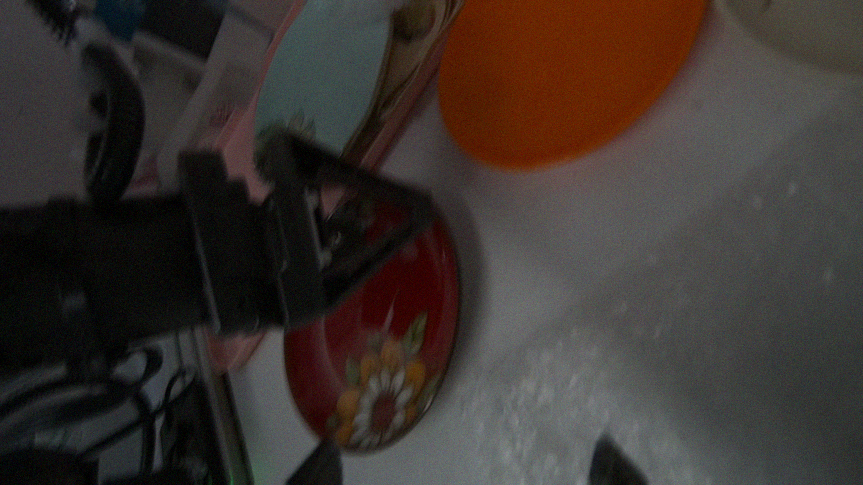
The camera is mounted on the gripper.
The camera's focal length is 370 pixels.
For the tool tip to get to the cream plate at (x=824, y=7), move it 142 millimeters right, 102 millimeters up and 109 millimeters forward.
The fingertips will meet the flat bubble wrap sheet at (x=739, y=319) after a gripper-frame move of 106 millimeters right, 0 millimeters up and 55 millimeters forward.
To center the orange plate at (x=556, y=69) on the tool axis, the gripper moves 51 millimeters right and 78 millimeters up.
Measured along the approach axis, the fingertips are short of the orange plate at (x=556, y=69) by 169 millimeters.
